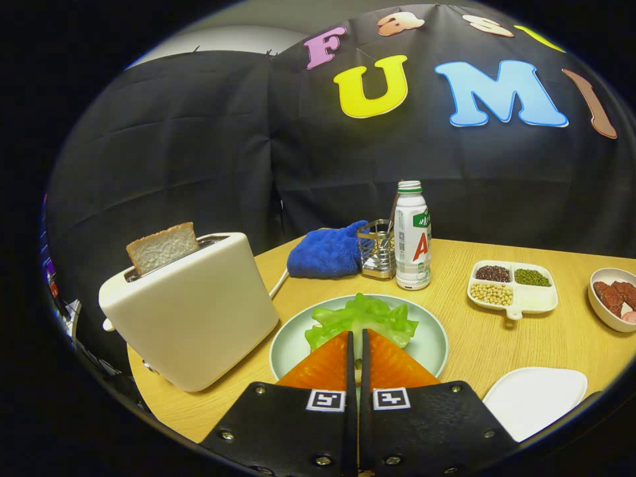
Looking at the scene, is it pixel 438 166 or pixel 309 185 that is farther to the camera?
pixel 309 185

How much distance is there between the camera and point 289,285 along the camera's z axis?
0.464 metres

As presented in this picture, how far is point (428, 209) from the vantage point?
58.1 cm

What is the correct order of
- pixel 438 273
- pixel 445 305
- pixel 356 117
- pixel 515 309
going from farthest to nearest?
pixel 356 117
pixel 438 273
pixel 445 305
pixel 515 309

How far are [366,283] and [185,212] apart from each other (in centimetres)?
86.8

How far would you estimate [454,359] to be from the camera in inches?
6.69

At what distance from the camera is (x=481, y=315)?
0.221 meters

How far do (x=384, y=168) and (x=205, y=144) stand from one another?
835 millimetres

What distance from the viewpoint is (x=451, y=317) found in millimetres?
244

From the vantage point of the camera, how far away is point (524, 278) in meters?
0.238

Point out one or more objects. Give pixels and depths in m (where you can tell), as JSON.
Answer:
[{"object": "cream toaster", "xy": [195, 311], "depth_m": 0.196}, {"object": "blue cloth", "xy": [327, 253], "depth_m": 0.468}, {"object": "white tray", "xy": [536, 397]}, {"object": "leafy greens", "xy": [360, 319]}, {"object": "pale green plate", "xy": [433, 345], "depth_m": 0.187}, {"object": "small wire holder", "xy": [375, 251]}]

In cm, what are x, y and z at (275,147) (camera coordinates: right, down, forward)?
(-24.6, -54.7, 104.4)

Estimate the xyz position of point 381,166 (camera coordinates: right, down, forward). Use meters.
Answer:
(0.200, -0.277, 0.663)

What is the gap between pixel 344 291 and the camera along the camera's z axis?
39.5 cm

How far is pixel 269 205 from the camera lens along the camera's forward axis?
115.9 centimetres

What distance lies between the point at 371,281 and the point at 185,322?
33.9 cm

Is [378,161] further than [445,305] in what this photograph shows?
Yes

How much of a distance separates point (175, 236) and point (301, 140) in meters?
0.826
